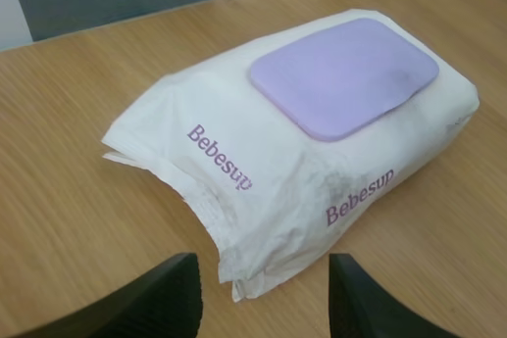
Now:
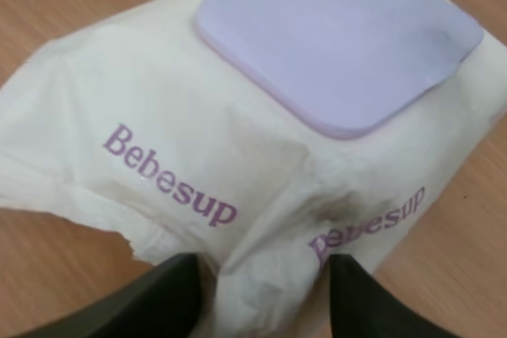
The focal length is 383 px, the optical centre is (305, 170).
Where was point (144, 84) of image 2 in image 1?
[221, 99]
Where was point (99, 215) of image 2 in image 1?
[194, 172]
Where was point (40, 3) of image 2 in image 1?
[147, 52]
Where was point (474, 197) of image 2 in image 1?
[453, 187]
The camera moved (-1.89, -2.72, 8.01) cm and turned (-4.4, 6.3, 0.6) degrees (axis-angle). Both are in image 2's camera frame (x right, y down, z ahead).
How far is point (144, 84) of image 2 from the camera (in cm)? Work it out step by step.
In image 1: (221, 99)
Lens distortion: small
Corrected for the turn = (221, 99) rotated by (4.4, -6.3, -0.6) degrees = (173, 66)
Parallax in x = 173 − 144 = 29 px
Pixels from centre = 173 − 305 = -132 px
Depth = (focal length × move right − pixels from centre × move ahead) / parallax = (383 × (-1.89) − (-132) × 8.01) / 29 = (-723.87 − (-1057.32)) / 29 = 333.45 / 29 = 11.5 cm
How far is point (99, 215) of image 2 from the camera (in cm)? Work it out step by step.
In image 1: (194, 172)
Lens distortion: small
Corrected for the turn = (194, 172) rotated by (4.4, -6.3, -0.6) degrees = (146, 143)
Parallax in y = 143 − 215 = -72 px
Pixels from centre = 143 − 170 = -27 px
Depth = (focal length × move down − pixels from centre × move ahead) / parallax = (383 × (-2.72) − (-27) × 8.01) / (-72) = (-1041.76 − (-216.27)) / (-72) = -825.49 / (-72) = 11.5 cm
